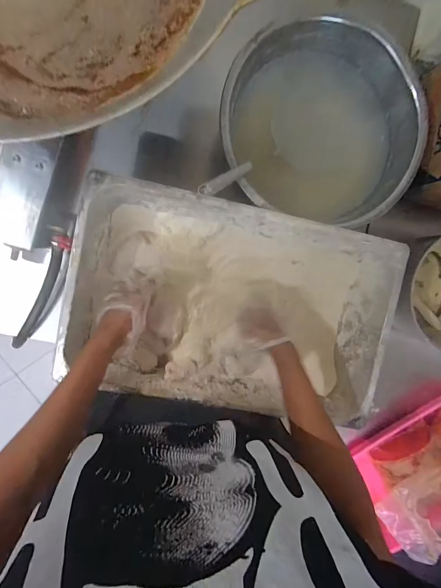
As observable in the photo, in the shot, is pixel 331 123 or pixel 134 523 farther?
pixel 331 123

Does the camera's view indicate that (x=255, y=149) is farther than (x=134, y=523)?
Yes

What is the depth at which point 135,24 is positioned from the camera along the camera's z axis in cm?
37.2

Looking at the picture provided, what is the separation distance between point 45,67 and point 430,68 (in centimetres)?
70.6

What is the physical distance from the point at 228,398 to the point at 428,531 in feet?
1.679

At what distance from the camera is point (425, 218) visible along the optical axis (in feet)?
2.181

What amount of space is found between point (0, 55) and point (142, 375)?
18.19 inches

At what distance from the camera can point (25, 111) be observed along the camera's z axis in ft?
1.224

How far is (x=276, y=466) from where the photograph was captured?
1.101ft

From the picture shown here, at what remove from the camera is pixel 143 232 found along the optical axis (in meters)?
0.620

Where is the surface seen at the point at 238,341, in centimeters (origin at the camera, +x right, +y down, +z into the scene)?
(2.9, 7.8, 52.6)

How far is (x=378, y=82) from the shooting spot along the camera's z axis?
54.5cm

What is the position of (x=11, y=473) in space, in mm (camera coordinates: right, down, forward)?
(-228, 196, 352)

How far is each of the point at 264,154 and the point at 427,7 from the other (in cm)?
47.1

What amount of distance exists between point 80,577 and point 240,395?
1.218ft

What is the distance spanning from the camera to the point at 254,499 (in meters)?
0.289

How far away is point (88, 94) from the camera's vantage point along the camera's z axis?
37.7 centimetres

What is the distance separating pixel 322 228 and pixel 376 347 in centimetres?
22.5

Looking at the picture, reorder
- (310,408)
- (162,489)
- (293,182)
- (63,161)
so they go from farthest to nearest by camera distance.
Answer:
(293,182) → (63,161) → (310,408) → (162,489)

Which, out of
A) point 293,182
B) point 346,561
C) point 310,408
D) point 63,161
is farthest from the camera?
point 293,182

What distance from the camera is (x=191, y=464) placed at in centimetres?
33.3

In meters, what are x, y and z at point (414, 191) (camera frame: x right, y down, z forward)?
(0.376, -0.200, 0.625)

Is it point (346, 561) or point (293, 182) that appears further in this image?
point (293, 182)
